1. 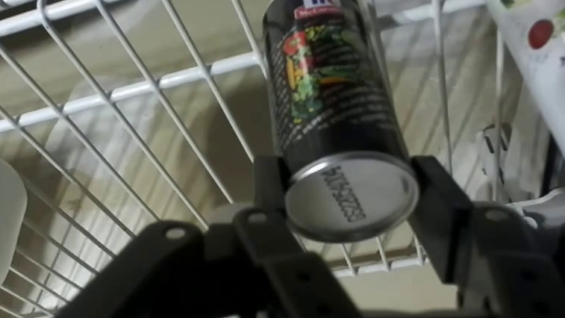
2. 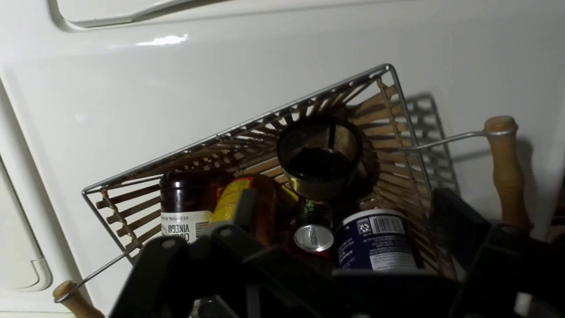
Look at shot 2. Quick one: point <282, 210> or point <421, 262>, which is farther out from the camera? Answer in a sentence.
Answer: The more distant is point <282, 210>.
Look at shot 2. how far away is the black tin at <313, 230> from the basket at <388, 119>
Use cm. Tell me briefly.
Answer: 13.7 cm or so.
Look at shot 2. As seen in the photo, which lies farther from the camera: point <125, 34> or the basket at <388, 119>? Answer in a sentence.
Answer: I'd go with point <125, 34>.
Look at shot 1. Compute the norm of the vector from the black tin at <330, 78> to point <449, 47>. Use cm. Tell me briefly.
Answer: 10.0 cm or so.
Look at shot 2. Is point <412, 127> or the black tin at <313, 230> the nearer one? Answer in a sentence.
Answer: Point <412, 127> is nearer the lens.
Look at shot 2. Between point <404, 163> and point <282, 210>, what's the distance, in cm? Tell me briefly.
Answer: Roughly 17.9 cm in a straight line.
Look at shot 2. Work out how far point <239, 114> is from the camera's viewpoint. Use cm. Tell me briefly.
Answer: About 40.3 cm.
